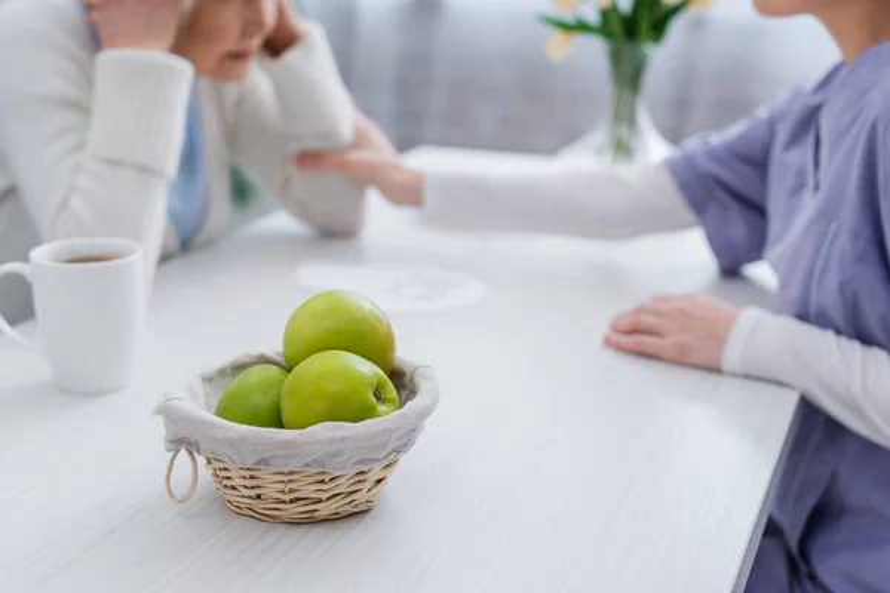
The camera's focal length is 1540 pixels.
What's the depth of the woven basket handle loop at pixel (193, 478) in this frame in inches? Roughly is fine.

About 41 inches.

please estimate depth for pixel (261, 119)
(in inches) Roughly is fine.

That's 71 inches.

200 inches: is the glass vase at pixel (625, 113) farther than that from the camera?

no

What is the true 3D distance from the glass vase at pixel (625, 113) to the green apple at pixel (335, 390) in inches? Roughly is fine.

I get 46 inches.

